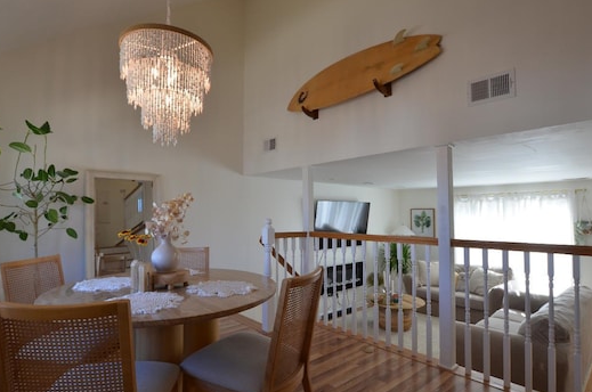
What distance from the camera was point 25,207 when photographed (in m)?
2.77

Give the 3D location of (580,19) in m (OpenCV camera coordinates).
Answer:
(1.57, -0.98, 1.89)

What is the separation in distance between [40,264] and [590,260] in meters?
6.96

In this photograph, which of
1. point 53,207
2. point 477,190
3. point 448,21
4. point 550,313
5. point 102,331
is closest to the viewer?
point 102,331

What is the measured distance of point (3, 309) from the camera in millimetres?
837

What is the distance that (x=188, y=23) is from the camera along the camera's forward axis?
13.0 ft

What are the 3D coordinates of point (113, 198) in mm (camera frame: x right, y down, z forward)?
(-1968, 31, 3262)

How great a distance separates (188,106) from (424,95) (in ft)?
5.81

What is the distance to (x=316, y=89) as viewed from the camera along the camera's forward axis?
329 cm

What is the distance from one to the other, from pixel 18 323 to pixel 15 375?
0.60ft

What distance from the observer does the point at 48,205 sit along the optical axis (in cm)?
290

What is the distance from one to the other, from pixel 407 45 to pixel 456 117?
0.73 m

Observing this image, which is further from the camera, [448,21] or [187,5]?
[187,5]

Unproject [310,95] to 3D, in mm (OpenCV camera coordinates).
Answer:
(141, -1052, 3339)

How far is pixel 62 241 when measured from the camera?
2981 millimetres

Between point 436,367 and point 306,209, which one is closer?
point 436,367

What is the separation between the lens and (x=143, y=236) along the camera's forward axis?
1.77 m

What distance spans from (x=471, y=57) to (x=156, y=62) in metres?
2.11

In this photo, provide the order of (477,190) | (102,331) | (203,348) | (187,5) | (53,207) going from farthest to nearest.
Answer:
(477,190) → (187,5) → (53,207) → (203,348) → (102,331)

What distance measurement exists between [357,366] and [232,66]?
3.90m

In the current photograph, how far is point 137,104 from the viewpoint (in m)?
2.10

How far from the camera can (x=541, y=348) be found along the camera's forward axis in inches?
111

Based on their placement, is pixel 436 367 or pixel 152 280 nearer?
pixel 152 280
